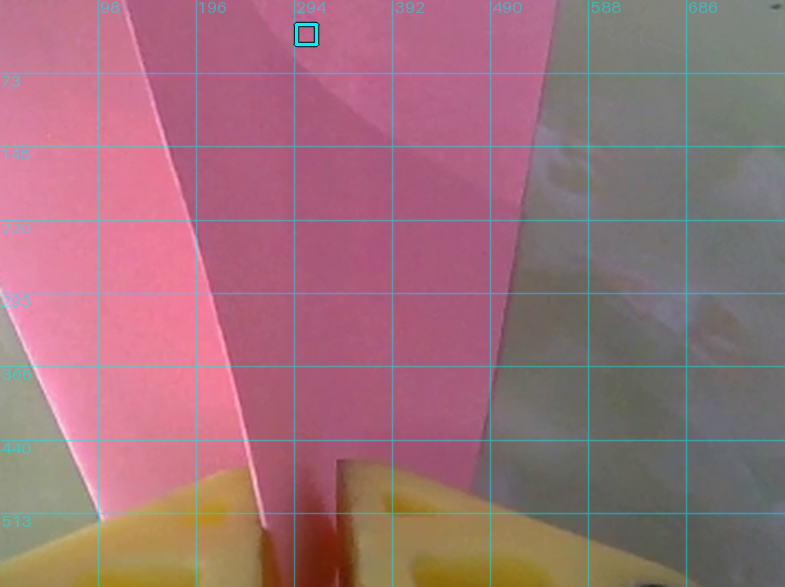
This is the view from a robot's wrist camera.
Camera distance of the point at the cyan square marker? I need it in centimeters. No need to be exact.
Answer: 13 cm.
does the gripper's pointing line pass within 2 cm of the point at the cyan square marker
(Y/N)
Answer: N.
